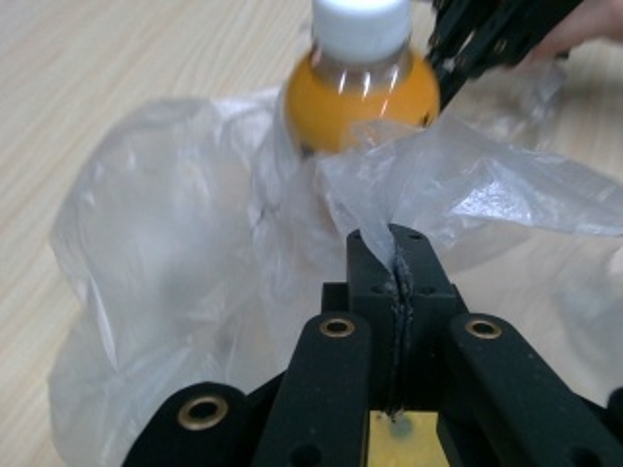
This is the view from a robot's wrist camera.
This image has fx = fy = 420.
range to the spot at 232,88: 34.6 cm.
d(the spot at 240,285, the spot at 10,209): 17.6 cm.
the spot at 69,378 to the spot at 41,65 dist: 27.8 cm.
the spot at 240,285 camera depth: 25.8 cm.
depth at the spot at 41,65: 37.9 cm.
the spot at 69,378 depth estimate: 24.4 cm.
measured distance the spot at 592,115 to the spot at 232,88: 28.0 cm.
